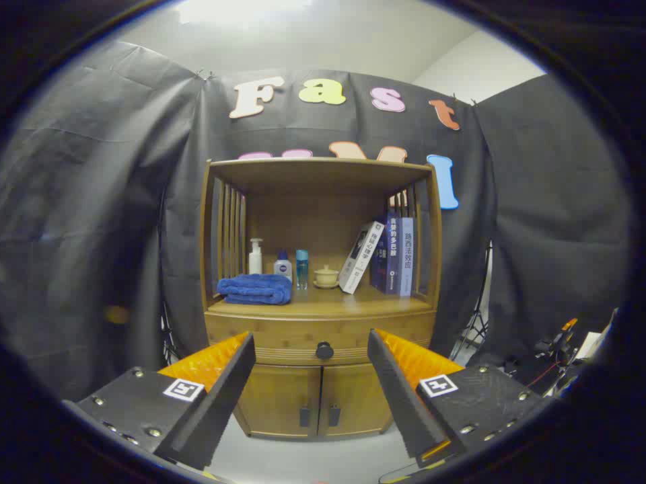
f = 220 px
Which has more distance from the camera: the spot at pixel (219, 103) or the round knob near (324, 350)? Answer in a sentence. Between the round knob near (324, 350) and the spot at pixel (219, 103), the one lying at greater depth is the spot at pixel (219, 103).
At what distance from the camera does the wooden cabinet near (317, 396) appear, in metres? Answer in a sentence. The wooden cabinet near (317, 396) appears at a camera distance of 0.434 m.
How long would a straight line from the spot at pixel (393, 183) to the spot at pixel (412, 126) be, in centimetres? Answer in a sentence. Going straight from the spot at pixel (393, 183) to the spot at pixel (412, 126) covers 66.2 cm.
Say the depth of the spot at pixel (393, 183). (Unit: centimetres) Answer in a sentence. Looking through the camera, the spot at pixel (393, 183) is about 63.4 cm away.
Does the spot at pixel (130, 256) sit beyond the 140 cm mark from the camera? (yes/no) No.
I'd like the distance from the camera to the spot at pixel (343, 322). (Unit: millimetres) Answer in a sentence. From the viewpoint of this photo, the spot at pixel (343, 322) is 434 mm away.
